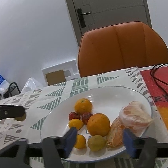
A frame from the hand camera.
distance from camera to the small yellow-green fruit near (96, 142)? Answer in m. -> 0.217m
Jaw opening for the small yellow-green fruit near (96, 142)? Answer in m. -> 0.028m
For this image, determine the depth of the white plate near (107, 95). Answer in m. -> 0.329m
